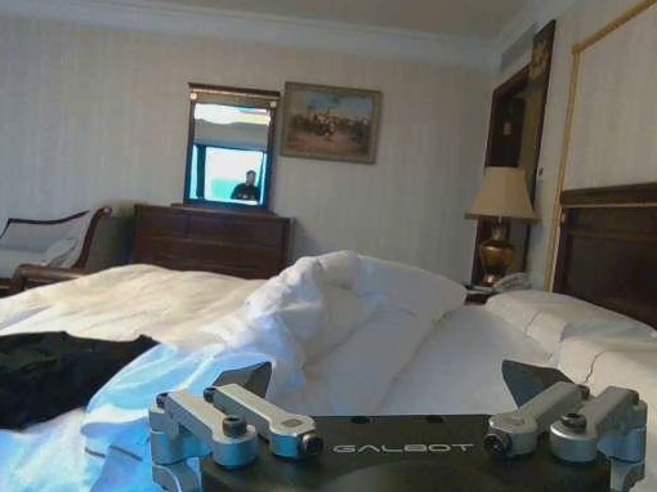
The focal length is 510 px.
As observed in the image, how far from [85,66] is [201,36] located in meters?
0.936

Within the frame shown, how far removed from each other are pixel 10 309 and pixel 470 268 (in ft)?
11.384

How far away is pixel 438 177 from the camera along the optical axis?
414.0 centimetres

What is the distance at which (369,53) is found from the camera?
4.081m

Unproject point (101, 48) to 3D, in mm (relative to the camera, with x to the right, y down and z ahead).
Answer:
(-1774, -1548, 4105)

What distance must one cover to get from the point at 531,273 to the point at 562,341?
1.568 m

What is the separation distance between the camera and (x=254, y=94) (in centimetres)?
406.6

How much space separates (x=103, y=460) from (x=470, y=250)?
3.833 m

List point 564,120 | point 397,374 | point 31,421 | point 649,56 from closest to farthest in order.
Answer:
point 31,421 → point 397,374 → point 649,56 → point 564,120

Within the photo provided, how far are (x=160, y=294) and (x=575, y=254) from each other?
1.814m

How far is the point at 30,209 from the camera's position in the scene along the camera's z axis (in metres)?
4.196

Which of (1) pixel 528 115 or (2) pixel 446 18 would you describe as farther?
(2) pixel 446 18

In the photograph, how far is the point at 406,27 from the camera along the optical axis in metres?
3.947

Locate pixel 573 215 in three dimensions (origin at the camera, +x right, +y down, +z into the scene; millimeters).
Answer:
(1173, -146, 2365)

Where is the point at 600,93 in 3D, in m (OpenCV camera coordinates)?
(1.277, -0.717, 2.314)

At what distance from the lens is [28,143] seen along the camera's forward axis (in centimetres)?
416.2

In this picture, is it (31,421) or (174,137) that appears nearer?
(31,421)

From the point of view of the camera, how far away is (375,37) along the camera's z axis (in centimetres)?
407.0

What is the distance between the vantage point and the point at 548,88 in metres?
2.947

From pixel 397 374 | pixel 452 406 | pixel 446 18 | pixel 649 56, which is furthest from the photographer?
pixel 446 18

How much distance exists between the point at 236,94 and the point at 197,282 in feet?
8.052

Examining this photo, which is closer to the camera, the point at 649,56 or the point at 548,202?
the point at 649,56

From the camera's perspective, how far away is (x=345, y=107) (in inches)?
161.81
